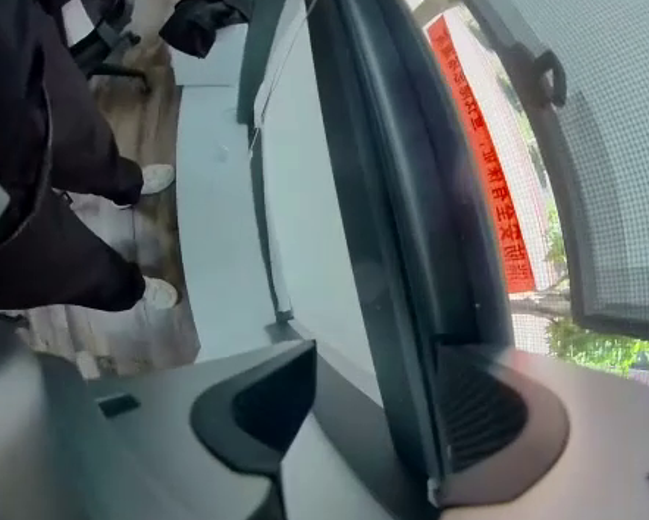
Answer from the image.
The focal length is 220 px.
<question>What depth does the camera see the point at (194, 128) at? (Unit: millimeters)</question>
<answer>835</answer>
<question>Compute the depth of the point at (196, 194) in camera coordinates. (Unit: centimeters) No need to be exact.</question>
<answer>85</answer>
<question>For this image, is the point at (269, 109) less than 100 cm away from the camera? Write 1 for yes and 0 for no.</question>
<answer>1</answer>
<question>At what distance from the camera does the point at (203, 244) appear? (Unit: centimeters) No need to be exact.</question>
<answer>85</answer>
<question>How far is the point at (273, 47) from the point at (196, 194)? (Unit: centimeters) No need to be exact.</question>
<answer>61</answer>
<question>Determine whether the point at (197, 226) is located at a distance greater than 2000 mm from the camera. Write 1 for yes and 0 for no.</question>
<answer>0</answer>
